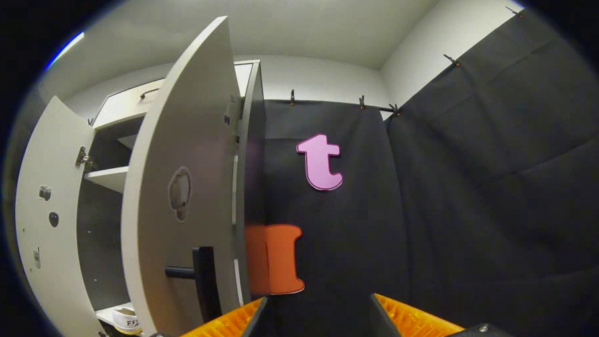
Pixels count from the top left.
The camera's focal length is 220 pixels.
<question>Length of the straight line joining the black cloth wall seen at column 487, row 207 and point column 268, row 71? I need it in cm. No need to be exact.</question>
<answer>196 centimetres</answer>
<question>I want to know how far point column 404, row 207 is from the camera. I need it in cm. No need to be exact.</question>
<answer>84 centimetres</answer>
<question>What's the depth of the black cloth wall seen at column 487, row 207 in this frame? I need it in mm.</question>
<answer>460 millimetres</answer>
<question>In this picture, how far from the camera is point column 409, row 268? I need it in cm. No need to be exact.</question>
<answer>70 centimetres</answer>
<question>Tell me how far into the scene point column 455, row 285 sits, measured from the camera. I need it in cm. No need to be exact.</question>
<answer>48 centimetres</answer>
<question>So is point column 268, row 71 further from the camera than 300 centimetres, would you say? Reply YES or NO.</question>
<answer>NO</answer>
